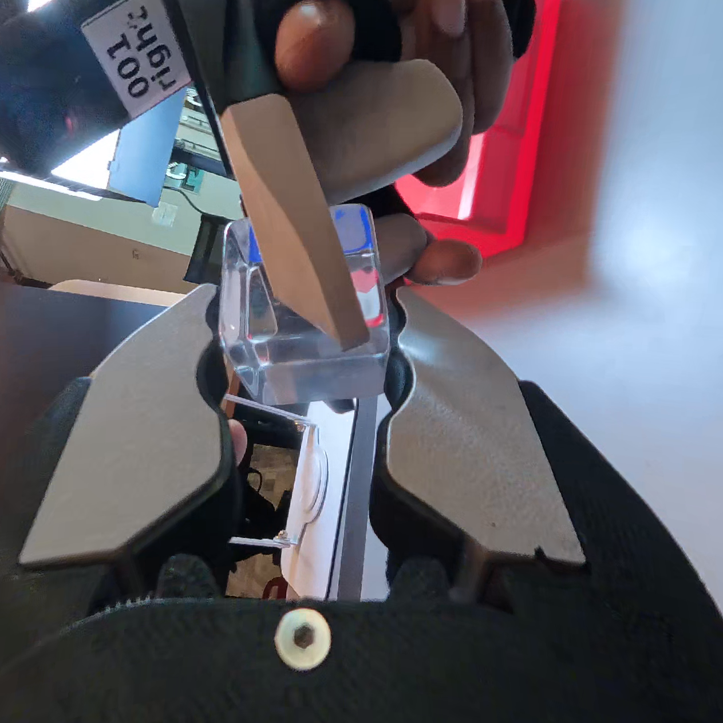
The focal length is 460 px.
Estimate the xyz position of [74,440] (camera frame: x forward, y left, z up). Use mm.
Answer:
(74, 49, -13)

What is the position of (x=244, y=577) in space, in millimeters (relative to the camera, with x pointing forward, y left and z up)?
(3543, 908, -1613)

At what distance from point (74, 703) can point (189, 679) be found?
0.43 inches

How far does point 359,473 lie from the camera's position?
17.77 inches

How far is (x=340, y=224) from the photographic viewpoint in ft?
0.371

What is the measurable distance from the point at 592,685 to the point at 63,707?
0.053m

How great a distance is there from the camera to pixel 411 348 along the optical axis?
10.2cm

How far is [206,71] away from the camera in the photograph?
0.092 m

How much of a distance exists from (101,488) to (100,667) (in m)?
0.027

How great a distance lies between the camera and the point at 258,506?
217.9 cm

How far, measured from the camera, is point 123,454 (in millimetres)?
73

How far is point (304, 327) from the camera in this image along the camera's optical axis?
0.340ft

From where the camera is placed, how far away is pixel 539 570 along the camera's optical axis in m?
0.067

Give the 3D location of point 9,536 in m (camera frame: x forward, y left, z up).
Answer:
(0.060, 0.049, -0.024)

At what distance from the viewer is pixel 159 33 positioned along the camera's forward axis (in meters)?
0.152
